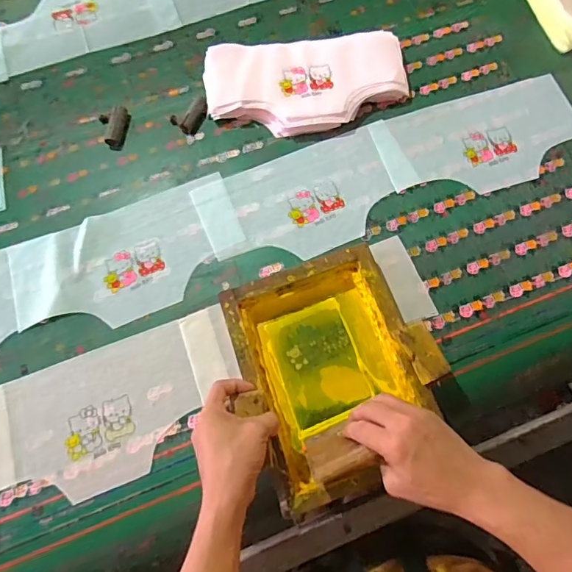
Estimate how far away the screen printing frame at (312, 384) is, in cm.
54.7
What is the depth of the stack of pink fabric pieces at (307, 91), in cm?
71.4
